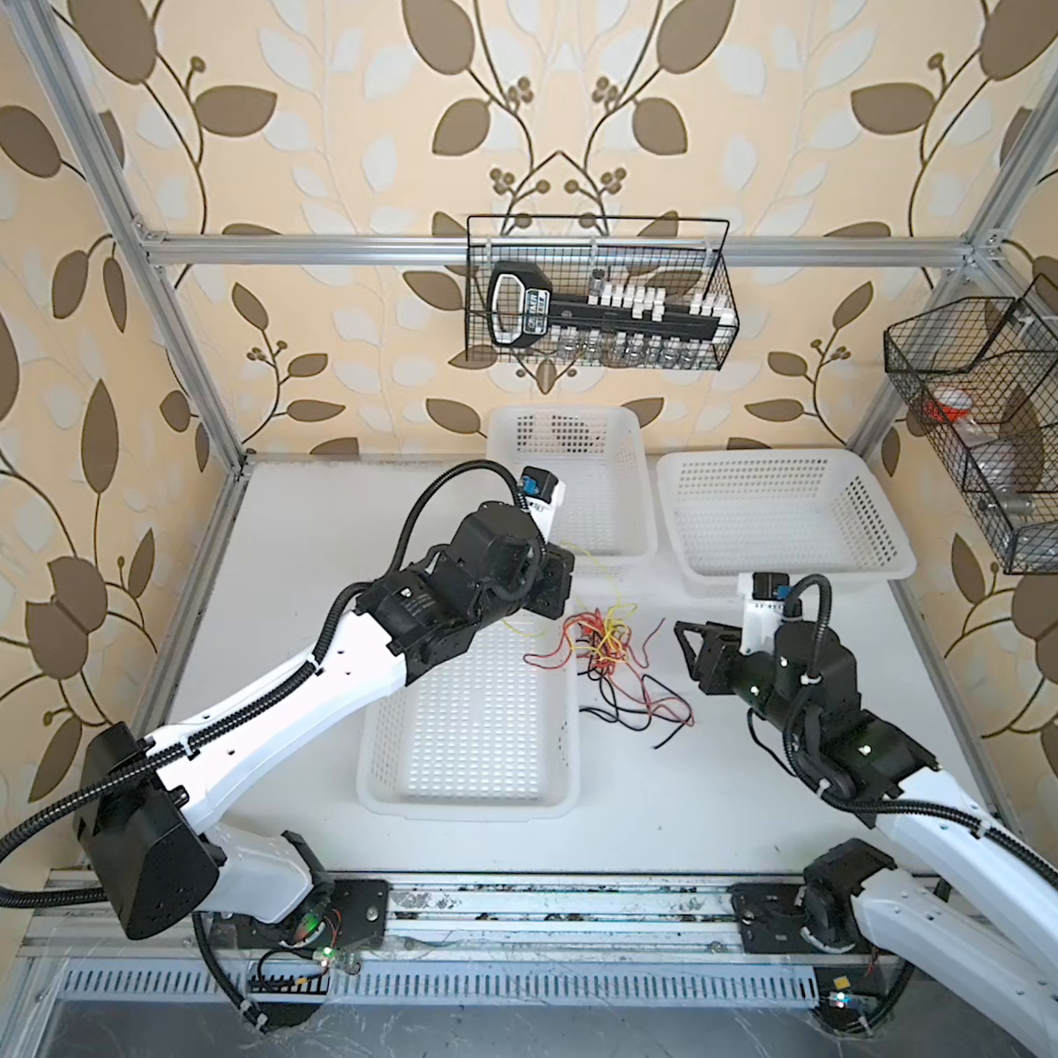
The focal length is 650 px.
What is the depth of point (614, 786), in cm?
85.9
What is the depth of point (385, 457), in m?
1.244
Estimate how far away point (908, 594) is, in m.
1.090
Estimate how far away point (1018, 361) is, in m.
0.821
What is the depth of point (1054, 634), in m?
0.822
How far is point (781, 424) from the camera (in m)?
1.196
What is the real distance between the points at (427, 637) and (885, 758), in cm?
41.5
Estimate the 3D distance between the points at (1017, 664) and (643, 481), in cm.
56.2
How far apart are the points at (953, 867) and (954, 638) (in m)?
0.599
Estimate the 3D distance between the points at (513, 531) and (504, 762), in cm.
45.3
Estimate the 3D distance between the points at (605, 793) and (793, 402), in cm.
74.9
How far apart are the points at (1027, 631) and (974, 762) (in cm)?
20.3
